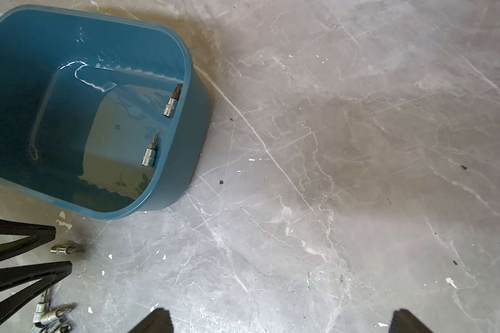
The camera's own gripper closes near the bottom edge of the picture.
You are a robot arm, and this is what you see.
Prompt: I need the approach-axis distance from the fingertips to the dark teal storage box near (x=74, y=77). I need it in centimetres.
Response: 26.0 centimetres.

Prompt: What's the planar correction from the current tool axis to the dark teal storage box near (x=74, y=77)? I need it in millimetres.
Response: Left 257 millimetres and up 70 millimetres.

